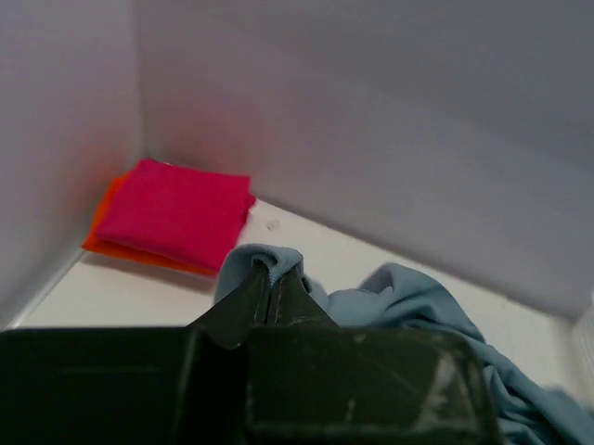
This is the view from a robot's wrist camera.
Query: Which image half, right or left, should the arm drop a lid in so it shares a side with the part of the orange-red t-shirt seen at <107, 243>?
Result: left
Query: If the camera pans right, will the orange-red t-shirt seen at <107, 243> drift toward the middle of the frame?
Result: no
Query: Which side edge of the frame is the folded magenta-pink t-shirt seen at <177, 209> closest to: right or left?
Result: left
